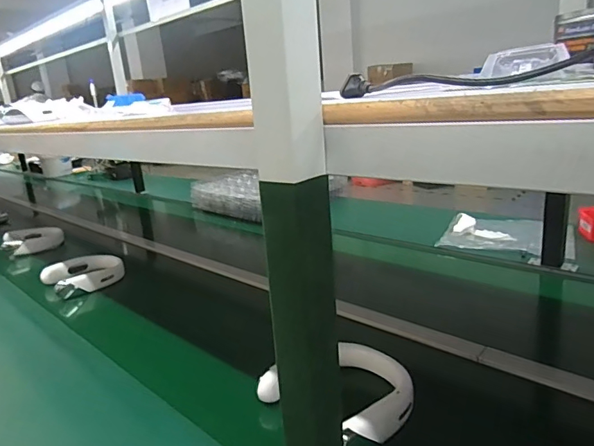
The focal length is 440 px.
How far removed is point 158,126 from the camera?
1.647ft

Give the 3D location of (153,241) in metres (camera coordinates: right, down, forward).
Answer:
(-0.802, 0.105, 2.427)

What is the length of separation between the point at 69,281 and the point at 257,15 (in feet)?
3.367

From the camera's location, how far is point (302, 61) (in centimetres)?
32.3

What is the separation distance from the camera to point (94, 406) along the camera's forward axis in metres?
0.728

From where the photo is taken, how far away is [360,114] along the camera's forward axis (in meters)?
0.325

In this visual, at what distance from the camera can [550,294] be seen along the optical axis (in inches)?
44.28

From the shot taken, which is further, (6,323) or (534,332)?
(534,332)

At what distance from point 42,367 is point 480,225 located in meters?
1.230

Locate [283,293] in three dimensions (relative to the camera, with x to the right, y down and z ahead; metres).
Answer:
(-0.012, 0.060, 0.375)

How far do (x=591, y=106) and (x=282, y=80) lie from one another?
188mm

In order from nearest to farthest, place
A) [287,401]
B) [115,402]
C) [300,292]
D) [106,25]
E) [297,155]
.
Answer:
[297,155]
[300,292]
[287,401]
[115,402]
[106,25]

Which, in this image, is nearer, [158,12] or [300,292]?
[300,292]

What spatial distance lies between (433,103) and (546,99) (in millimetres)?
65

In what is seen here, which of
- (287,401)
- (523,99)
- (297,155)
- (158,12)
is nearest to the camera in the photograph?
(523,99)

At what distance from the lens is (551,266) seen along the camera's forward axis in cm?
109.7

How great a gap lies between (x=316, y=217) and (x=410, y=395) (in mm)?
420

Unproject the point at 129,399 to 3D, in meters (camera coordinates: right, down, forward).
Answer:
(-0.291, 0.306, 0.757)

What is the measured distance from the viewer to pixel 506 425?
35.04 inches

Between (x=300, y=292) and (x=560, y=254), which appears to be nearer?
(x=300, y=292)

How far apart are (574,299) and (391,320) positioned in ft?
1.817

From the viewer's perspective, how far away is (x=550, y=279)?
111.2cm

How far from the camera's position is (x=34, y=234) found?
1625mm
